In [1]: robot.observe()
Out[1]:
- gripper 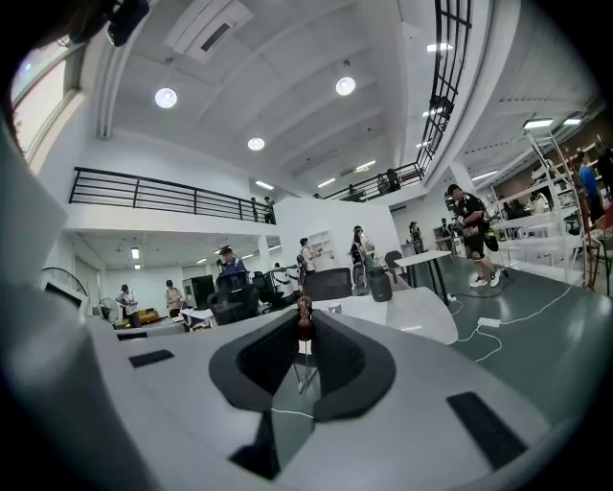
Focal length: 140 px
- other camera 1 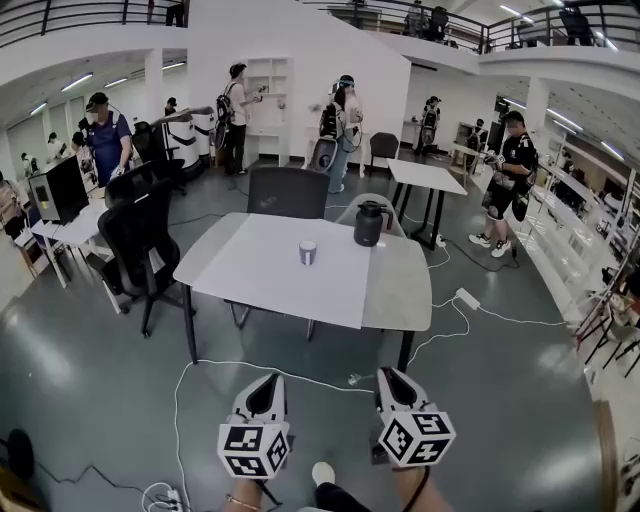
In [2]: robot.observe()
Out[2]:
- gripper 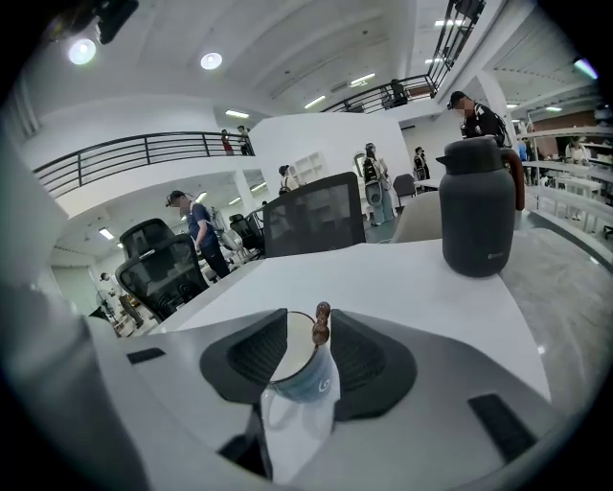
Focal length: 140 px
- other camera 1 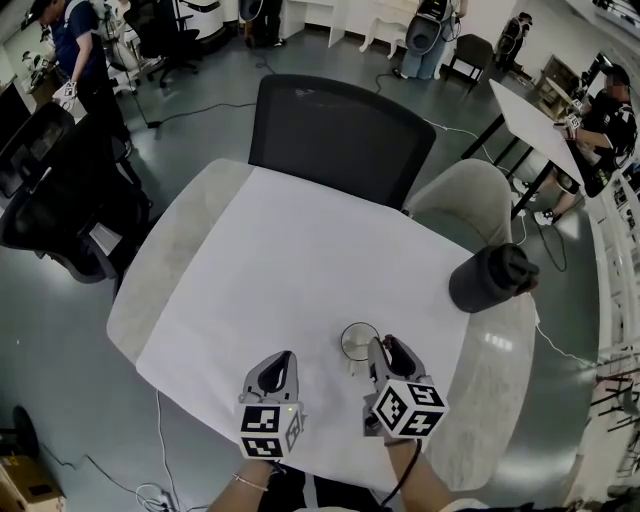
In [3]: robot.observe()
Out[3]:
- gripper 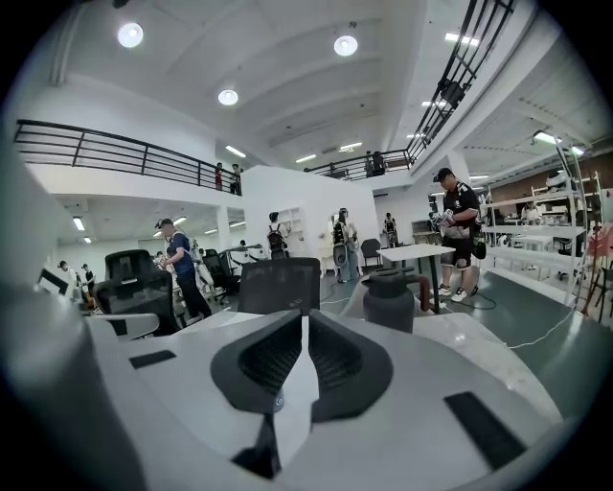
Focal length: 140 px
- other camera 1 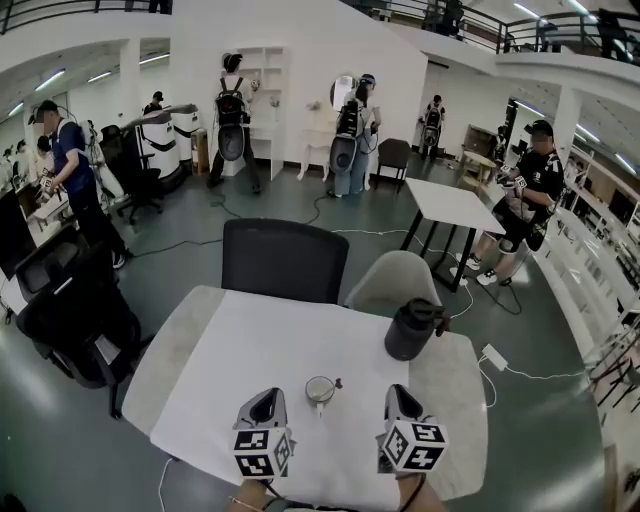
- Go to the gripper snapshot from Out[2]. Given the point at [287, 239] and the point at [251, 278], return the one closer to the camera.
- The point at [251, 278] is nearer the lens.
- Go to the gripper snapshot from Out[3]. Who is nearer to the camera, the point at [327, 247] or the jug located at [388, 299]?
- The jug located at [388, 299] is nearer.
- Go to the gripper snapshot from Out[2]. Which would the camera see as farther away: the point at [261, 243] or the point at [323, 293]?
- The point at [261, 243].
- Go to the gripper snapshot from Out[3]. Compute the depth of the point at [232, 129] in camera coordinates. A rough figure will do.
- Somewhere near 14 feet.
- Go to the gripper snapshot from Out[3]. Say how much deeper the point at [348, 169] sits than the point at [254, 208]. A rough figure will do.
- The point at [348, 169] is farther by 2 feet.
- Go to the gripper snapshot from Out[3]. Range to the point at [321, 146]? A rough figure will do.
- Looks like 22 feet.
